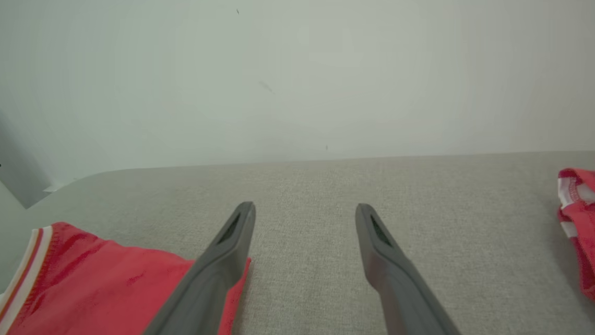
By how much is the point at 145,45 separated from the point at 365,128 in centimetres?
59.5

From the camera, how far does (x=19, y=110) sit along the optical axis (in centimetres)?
94.4

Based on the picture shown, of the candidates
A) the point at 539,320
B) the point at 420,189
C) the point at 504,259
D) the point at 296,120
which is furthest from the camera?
the point at 296,120

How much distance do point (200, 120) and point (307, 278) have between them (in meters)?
0.653

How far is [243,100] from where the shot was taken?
2.294 ft

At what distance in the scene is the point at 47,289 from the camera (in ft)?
0.717

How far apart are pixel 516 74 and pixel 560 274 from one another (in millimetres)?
495

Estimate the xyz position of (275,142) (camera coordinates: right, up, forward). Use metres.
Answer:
(-0.063, 0.069, 0.733)

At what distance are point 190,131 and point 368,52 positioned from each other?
0.533m

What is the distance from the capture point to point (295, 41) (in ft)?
1.976

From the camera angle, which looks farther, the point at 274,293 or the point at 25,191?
the point at 25,191

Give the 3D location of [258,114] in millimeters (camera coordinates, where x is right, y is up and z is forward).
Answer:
(-104, 139, 707)

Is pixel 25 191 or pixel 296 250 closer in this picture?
pixel 296 250

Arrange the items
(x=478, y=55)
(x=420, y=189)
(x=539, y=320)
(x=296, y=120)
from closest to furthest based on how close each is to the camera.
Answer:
(x=539, y=320), (x=420, y=189), (x=478, y=55), (x=296, y=120)

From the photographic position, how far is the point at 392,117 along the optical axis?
2.034 feet

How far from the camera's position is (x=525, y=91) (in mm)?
525

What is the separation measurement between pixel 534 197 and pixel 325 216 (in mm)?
221

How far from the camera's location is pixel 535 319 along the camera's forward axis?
15.6 centimetres

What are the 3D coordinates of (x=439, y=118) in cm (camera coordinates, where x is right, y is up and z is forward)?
(32.5, 11.3, 59.4)

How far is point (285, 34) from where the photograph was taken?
60.1cm

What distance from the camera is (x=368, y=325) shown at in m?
0.176

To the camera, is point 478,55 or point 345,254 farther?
point 478,55

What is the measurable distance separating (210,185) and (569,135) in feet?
2.483
